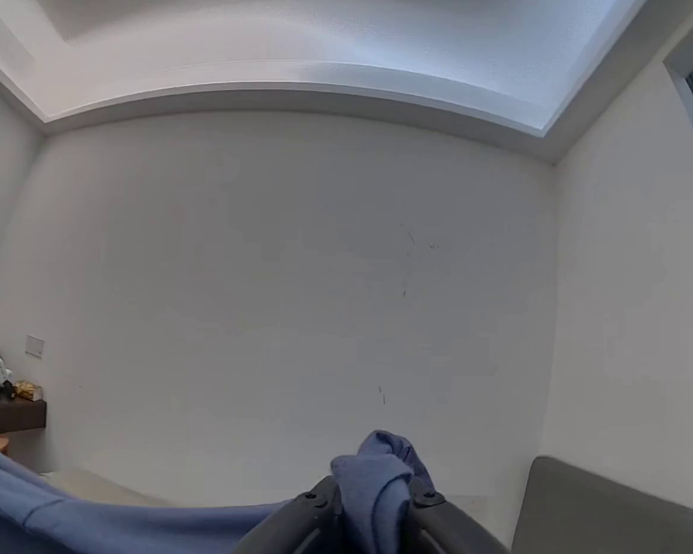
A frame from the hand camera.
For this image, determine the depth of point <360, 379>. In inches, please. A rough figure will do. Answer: 46
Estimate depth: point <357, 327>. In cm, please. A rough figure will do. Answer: 124
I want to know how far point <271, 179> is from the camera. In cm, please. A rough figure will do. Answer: 144
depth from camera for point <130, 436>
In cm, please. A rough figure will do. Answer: 113
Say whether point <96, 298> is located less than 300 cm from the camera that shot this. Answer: Yes
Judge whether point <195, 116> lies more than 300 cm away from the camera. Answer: No
